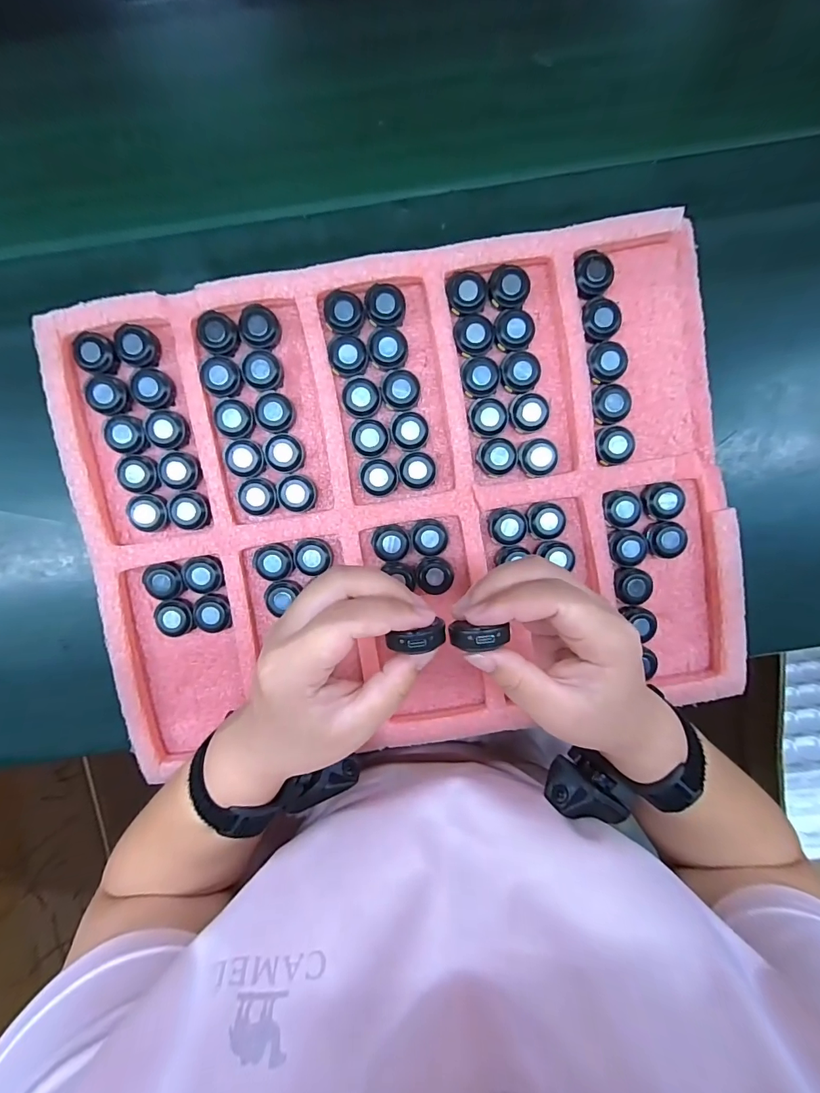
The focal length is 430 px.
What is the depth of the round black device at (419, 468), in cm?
33.3
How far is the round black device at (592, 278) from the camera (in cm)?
31.7
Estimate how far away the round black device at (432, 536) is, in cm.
33.7
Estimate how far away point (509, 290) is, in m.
0.314
